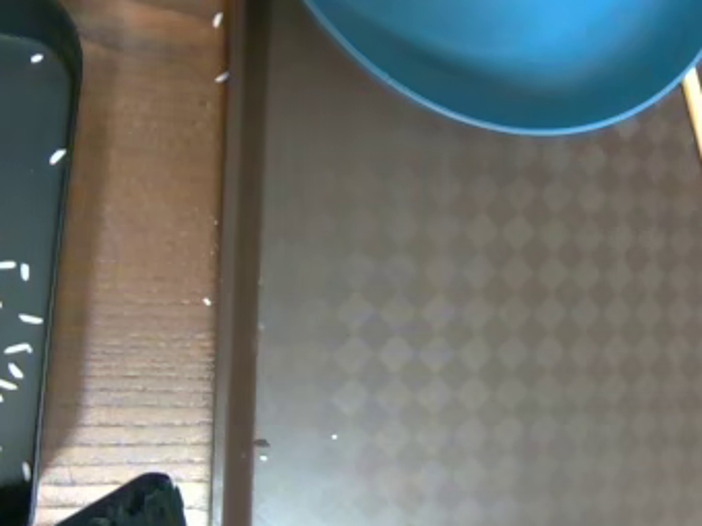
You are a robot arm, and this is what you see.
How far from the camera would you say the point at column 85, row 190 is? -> The image puts the point at column 85, row 190 at a depth of 257 millimetres.
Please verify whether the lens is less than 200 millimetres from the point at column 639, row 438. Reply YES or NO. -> NO
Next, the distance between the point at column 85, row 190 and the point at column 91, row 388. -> Measured point to point, the point at column 85, row 190 and the point at column 91, row 388 are 71 millimetres apart.
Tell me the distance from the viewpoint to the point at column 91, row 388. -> Relative to the camera, the point at column 91, row 388 sits at a depth of 258 millimetres.
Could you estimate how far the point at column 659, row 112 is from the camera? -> Measured from the camera, the point at column 659, row 112 is 300 millimetres away.
